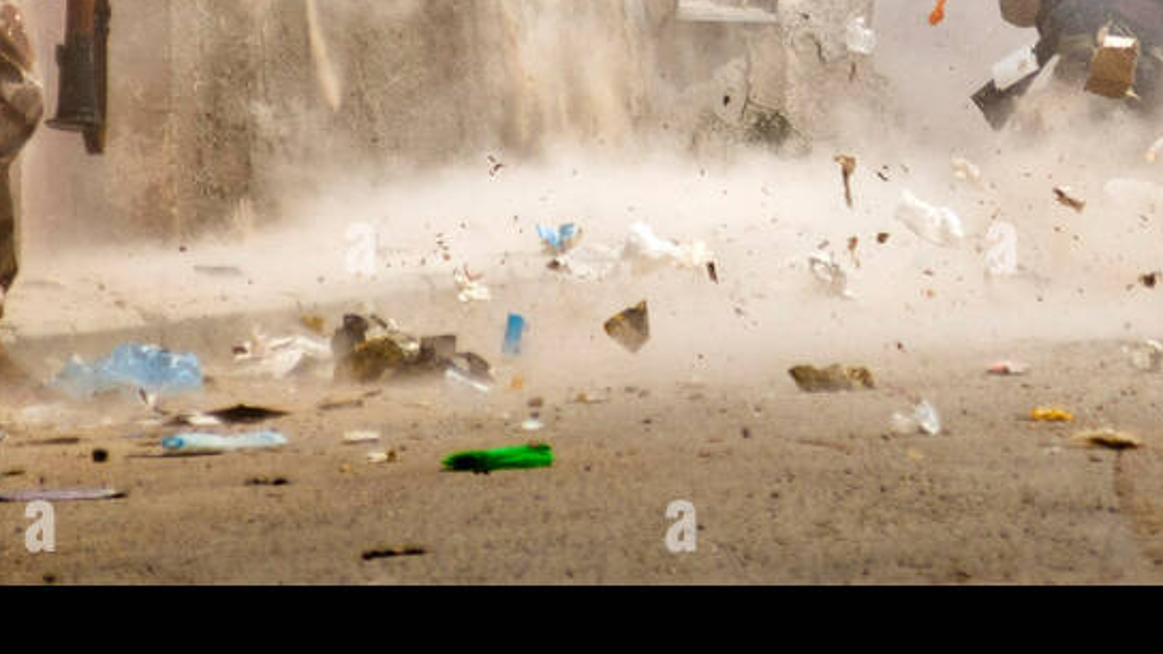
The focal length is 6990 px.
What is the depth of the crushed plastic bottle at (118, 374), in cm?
1361.7
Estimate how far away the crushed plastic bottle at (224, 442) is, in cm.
1241.4
